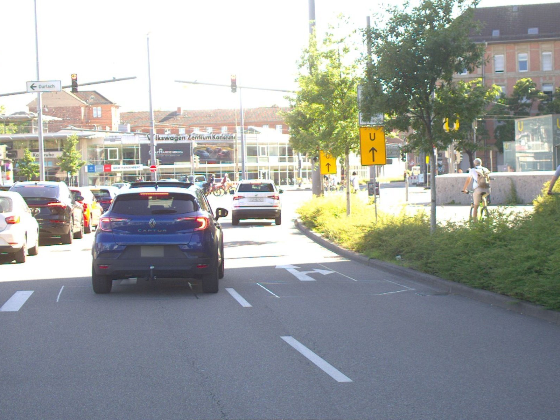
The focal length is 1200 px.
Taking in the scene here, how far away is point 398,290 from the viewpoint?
17334mm

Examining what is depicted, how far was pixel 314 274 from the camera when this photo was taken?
795 inches

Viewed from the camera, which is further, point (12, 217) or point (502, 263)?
point (12, 217)

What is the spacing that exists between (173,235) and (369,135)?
11690mm

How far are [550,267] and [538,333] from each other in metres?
1.93

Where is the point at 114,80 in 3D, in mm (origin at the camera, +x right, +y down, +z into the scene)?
(-7154, -5562, 51836)

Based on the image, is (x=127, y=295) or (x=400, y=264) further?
(x=400, y=264)

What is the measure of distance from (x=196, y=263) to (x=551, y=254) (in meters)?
4.85

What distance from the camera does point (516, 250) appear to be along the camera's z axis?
47.6 ft

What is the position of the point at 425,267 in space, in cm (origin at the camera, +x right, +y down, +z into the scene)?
(246, 97, 2030)

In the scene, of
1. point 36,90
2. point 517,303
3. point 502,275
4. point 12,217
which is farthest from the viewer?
point 36,90

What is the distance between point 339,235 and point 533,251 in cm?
1681

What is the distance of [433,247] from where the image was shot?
19932mm

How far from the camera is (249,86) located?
52235mm

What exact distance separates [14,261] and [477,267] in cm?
1123

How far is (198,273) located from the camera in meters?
16.3

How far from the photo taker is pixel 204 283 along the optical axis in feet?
53.8

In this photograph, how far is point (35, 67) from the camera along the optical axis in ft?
168

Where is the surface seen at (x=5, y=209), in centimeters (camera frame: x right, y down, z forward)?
(-537, -2, 2341)

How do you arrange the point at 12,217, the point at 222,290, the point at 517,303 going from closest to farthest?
the point at 517,303
the point at 222,290
the point at 12,217

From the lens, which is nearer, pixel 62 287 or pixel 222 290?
pixel 222 290

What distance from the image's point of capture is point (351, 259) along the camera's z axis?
958 inches

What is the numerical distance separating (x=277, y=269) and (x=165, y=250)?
5.49 metres
